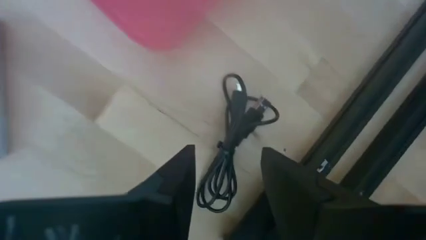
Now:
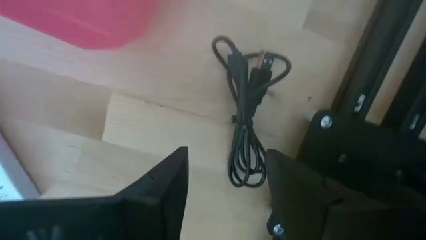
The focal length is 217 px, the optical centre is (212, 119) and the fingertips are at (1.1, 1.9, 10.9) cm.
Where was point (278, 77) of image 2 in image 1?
[267, 121]
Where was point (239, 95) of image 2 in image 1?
[232, 124]
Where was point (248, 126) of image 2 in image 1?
[230, 153]
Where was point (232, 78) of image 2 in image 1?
[229, 111]
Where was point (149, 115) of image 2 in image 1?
[147, 115]
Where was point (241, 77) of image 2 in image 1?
[239, 110]
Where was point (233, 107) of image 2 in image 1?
[222, 134]
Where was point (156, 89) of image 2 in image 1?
[162, 95]
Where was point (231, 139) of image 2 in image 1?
[210, 162]
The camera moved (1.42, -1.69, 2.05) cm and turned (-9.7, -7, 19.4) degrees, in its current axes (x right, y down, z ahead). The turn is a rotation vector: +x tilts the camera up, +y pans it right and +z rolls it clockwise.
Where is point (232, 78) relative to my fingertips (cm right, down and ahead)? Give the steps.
Match in image 1: (229, 111)
Lens distortion: small
With the camera's turn undone = (229, 111) rotated by (9.7, 7, -19.4) degrees = (246, 64)
Disparity in x = 246 - 232 = 14 px
Pixels from centre = 246 - 212 = 34 px
Depth = (focal length * move right - pixels from centre * move ahead) / disparity = (217 * 1.42 - 34 * 2.05) / 14 = (308.14 - 69.7) / 14 = 238.44 / 14 = 17.0 cm
Right of the camera = (x - centre x) * depth / focal length = (232 - 212) * 17.0 / 217 = 1.6 cm
Down from the camera = (y - centre y) * depth / focal length = (78 - 119) * 17.0 / 217 = -3.2 cm
Offset = (right, down, depth) - fingertips = (1.6, -3.2, 17.0) - (1.1, 1.9, 10.9) = (0.5, -5.1, 6.1) cm
Between the fingers? no
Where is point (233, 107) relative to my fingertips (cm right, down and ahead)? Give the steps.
Match in image 1: (222, 134)
Lens distortion: small
With the camera's turn undone = (222, 134) rotated by (9.7, 7, -19.4) degrees = (247, 89)
Disparity in y = 89 - 107 = -18 px
Pixels from centre = 89 - 119 = -30 px
Depth = (focal length * move down - pixels from centre * move ahead) / disparity = (217 * (-1.69) - (-30) * 2.05) / (-18) = (-366.73 - (-61.5)) / (-18) = -305.23 / (-18) = 17.0 cm
Right of the camera = (x - centre x) * depth / focal length = (233 - 212) * 17.0 / 217 = 1.6 cm
Down from the camera = (y - centre y) * depth / focal length = (107 - 119) * 17.0 / 217 = -0.9 cm
Offset = (right, down, depth) - fingertips = (1.6, -0.9, 17.0) - (1.1, 1.9, 10.9) = (0.5, -2.8, 6.1) cm
Between the fingers? no
